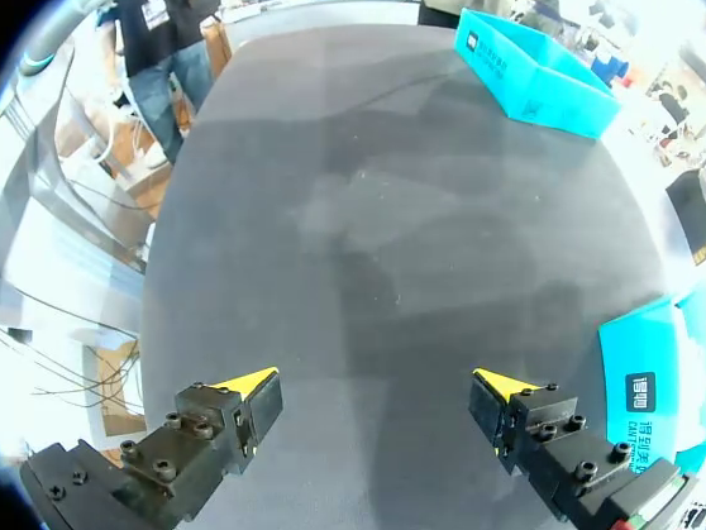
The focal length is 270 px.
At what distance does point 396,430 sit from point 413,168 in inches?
13.03

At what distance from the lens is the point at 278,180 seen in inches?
13.97

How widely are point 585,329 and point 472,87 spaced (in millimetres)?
516

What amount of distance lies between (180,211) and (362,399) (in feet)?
1.22

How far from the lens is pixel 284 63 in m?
0.51

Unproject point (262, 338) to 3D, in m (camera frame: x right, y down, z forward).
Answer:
(-0.101, 0.080, 0.276)

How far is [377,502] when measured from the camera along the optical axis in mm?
202

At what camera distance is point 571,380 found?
23.1 cm

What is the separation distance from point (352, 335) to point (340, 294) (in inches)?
1.87

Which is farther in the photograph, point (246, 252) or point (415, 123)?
point (415, 123)

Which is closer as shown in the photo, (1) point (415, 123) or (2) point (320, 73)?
(1) point (415, 123)

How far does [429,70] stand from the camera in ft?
1.53

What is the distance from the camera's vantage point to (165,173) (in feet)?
4.70

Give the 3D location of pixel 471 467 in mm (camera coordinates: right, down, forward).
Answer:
(126, 223, 209)

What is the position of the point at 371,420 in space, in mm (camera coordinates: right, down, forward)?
(16, 159, 239)

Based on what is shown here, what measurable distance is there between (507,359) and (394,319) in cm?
14.2

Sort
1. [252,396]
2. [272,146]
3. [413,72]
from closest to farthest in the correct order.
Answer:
[252,396], [272,146], [413,72]

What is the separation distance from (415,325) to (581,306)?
9.76 inches

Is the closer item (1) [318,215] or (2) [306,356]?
(2) [306,356]

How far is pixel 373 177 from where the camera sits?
1.139 feet

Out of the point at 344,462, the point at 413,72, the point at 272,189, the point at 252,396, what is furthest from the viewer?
the point at 413,72

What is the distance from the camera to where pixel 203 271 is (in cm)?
31.0

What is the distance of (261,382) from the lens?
0.09 meters
